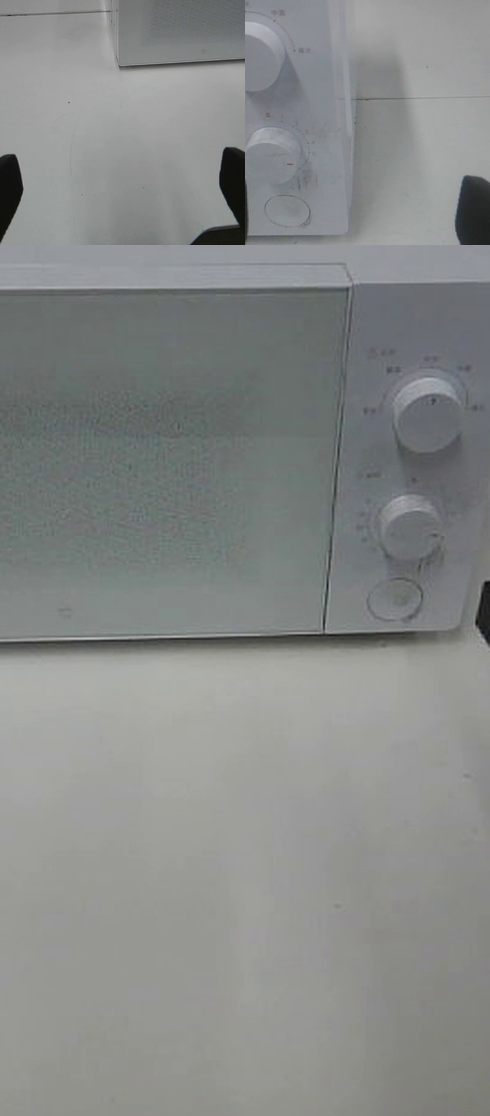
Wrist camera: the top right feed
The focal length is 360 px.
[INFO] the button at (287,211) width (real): 3.5 centimeters
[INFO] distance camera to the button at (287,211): 28.7 centimeters
